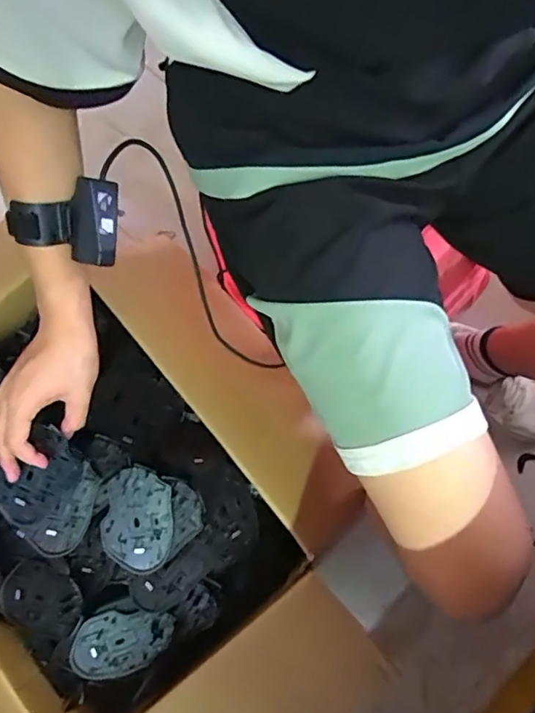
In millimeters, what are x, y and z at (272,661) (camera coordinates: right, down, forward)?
(7, 389, 695)

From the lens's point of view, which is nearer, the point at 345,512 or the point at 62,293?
the point at 62,293

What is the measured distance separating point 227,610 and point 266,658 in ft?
0.43

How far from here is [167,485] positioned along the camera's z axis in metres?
0.58

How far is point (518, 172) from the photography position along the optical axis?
48.3cm

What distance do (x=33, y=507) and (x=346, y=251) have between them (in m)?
0.40

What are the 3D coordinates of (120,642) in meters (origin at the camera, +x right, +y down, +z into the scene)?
(-0.165, 0.321, 0.611)

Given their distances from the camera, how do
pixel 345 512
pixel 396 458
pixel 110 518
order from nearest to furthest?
pixel 396 458 → pixel 110 518 → pixel 345 512

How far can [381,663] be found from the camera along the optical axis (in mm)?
618

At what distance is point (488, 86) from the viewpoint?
17.59 inches

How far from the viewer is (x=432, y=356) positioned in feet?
1.44

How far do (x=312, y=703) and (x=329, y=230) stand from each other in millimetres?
570

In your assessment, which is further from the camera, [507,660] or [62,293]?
[507,660]

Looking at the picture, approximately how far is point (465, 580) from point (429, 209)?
312mm

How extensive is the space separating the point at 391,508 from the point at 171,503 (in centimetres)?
24.7

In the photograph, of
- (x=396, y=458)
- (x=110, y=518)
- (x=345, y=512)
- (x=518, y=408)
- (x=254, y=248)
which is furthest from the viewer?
(x=518, y=408)

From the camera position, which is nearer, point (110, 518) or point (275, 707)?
point (110, 518)

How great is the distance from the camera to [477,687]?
92.3cm

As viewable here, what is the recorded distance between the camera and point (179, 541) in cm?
58.6

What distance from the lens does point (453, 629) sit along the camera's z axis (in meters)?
0.94

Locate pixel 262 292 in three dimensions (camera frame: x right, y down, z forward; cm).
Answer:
(-0.4, -5.8, 49.2)

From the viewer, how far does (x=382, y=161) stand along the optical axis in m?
0.45

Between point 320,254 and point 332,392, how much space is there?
11.0 centimetres
